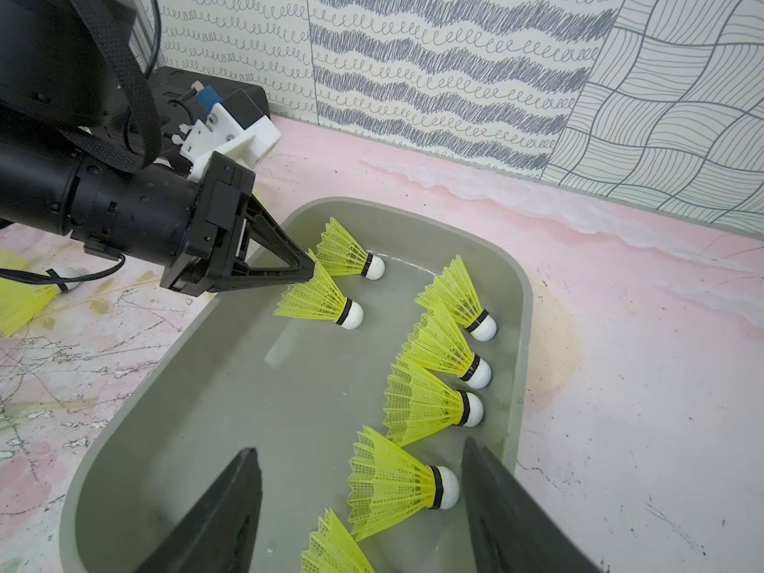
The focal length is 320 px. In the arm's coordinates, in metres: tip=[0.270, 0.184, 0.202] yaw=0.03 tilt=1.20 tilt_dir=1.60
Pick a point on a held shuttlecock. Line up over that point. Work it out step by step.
Held shuttlecock: at (318, 300)
Spot straight below the gripper: (357, 532)
Offset right in the image ≈ -0.040 m
Offset up in the image ≈ 0.168 m
Image right, in the arm's axes = (cos(yaw), sin(yaw)) = (cos(0.03), sin(0.03)) = (1.000, 0.030)
Image up, in the arm's axes = (-sin(yaw), cos(yaw)) = (-0.030, 1.000)
Move = offset right × image right + offset up × image up = -0.040 × (1.000, 0.030) + 0.168 × (-0.030, 1.000) = (-0.045, 0.167) m
Target = tip + move = (0.270, 0.184) + (-0.045, 0.167) = (0.225, 0.351) m
Distance to move = √((-0.045)² + 0.167²) = 0.173 m
Lined up to begin with (within 0.02 m)? 0.173 ≥ 0.02, so no
